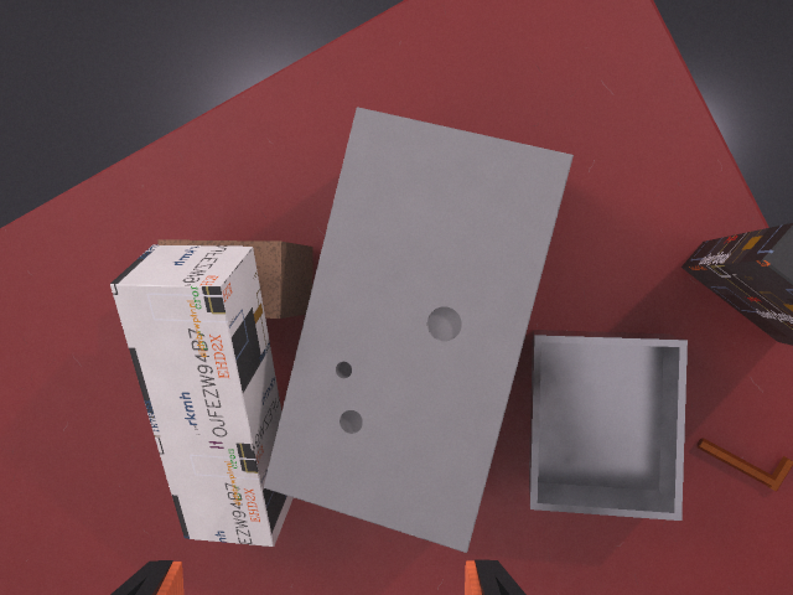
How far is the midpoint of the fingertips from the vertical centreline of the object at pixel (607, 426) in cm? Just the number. 7.8
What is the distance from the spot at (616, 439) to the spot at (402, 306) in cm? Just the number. 14.1
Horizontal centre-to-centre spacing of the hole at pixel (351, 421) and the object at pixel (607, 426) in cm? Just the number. 11.4
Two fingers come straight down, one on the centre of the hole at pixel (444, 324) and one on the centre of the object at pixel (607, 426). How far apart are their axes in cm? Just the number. 8.8
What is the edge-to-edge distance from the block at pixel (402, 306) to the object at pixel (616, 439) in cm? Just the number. 0.5
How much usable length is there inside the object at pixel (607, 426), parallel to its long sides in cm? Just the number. 7.7
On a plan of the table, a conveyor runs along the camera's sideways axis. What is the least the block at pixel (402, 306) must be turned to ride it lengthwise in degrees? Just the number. 76
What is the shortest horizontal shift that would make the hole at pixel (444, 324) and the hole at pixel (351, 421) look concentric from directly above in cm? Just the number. 6.0
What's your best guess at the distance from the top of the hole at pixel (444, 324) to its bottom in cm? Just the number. 0.4
